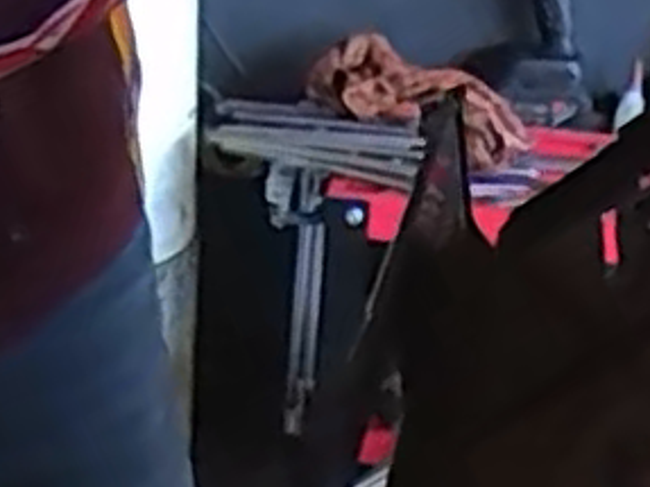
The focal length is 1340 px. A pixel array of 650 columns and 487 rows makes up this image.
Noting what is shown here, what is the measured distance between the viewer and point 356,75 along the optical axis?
52.40 inches

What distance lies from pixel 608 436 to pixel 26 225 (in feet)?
0.870

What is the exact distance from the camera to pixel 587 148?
1.388 m

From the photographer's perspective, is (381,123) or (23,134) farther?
(381,123)

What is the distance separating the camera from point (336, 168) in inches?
48.52

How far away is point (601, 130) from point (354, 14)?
0.288 m

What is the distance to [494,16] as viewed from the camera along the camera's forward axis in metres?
1.405

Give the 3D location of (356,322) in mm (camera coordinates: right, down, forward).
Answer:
(28, 70, 1192)

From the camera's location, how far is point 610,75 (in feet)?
4.684

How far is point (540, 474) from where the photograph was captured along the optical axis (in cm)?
32.6

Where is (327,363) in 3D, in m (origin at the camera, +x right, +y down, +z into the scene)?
(0.002, 0.111, 1.243)

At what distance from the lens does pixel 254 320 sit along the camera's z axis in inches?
56.34

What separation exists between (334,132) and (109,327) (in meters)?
0.772

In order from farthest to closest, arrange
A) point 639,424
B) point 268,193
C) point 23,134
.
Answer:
point 268,193 → point 23,134 → point 639,424

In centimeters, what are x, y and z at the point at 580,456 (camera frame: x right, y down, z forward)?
(6.2, 5.1, 31.9)

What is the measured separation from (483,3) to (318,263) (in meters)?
0.356

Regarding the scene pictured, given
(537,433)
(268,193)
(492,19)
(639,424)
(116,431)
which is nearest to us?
(639,424)

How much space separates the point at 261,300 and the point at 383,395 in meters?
0.296

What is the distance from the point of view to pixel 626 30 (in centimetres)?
141.8

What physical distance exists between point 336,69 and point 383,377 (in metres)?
0.352

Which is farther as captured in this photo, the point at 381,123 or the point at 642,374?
the point at 381,123

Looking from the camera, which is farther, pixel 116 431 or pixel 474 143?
pixel 474 143

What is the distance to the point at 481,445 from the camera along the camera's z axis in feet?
1.171
